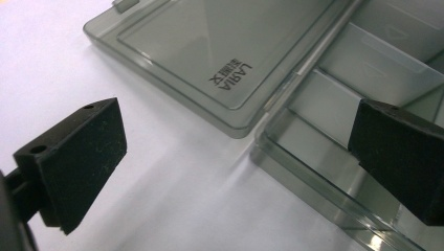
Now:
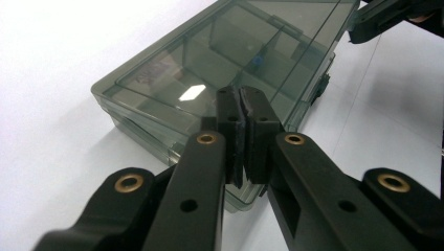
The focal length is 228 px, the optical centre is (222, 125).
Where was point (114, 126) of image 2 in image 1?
[244, 153]
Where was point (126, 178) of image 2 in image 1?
on the gripper
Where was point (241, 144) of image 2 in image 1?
moved
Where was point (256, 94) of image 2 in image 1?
moved
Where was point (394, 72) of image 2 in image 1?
out of view
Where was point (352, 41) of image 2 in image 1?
moved
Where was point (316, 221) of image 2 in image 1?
on the gripper
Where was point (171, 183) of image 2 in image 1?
on the gripper
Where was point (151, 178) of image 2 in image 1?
on the gripper
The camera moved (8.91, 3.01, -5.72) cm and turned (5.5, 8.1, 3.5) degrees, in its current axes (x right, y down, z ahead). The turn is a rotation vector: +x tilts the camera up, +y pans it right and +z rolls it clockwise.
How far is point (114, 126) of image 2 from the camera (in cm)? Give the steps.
In image 1: (244, 153)
Lens distortion: small
With the camera's turn undone = (244, 153) rotated by (-5.5, -8.1, -3.5) degrees = (214, 175)
Disparity in x = 214 - 114 = 100 px
Pixels from centre = 214 - 222 = -8 px
Depth = (focal length * move right - pixels from centre * move ahead) / disparity = (228 * 8.91 - (-8) * (-5.72)) / 100 = (2031.48 - 45.76) / 100 = 1985.72 / 100 = 19.9 cm
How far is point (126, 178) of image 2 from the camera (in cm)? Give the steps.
In image 1: it moves with the camera, so can't triangulate
Depth ~ 6.6 cm
